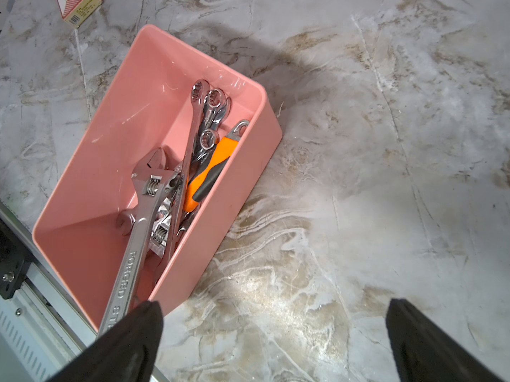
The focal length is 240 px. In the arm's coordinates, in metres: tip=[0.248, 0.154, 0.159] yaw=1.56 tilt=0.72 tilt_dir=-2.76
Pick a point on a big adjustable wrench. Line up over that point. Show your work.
Big adjustable wrench: at (134, 237)
Where the gripper would land: (325, 261)
Error right in the image: about -0.178 m
Error up in the image: about 0.019 m
Image right, in the arm's axes = (cos(yaw), sin(yaw)) = (cos(1.56), sin(1.56)) = (0.011, 1.000)
Image up, in the arm's axes = (-sin(yaw), cos(yaw)) = (-1.000, 0.011)
Move = error right * image right + error up * image up = -0.178 * (0.011, 1.000) + 0.019 * (-1.000, 0.011) = (-0.021, -0.178) m
Goal = tip + move = (0.248, 0.154) + (-0.021, -0.178) = (0.227, -0.024) m
Length of the move = sqrt((-0.021)^2 + (-0.178)^2) = 0.179 m
Lined up before moving (within 0.02 m)? 0.179 >= 0.02, so no
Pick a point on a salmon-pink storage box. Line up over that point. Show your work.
Salmon-pink storage box: at (115, 140)
Where the gripper would land: (325, 261)
Error right in the image: about -0.212 m
Error up in the image: about 0.115 m
Image right, in the arm's axes = (cos(yaw), sin(yaw)) = (cos(1.56), sin(1.56)) = (0.011, 1.000)
Image up, in the arm's axes = (-sin(yaw), cos(yaw)) = (-1.000, 0.011)
Move = error right * image right + error up * image up = -0.212 * (0.011, 1.000) + 0.115 * (-1.000, 0.011) = (-0.117, -0.211) m
Goal = tip + move = (0.248, 0.154) + (-0.117, -0.211) = (0.131, -0.057) m
Length of the move = sqrt((-0.117)^2 + (-0.211)^2) = 0.241 m
Lined up before moving (within 0.02 m)? 0.241 >= 0.02, so no
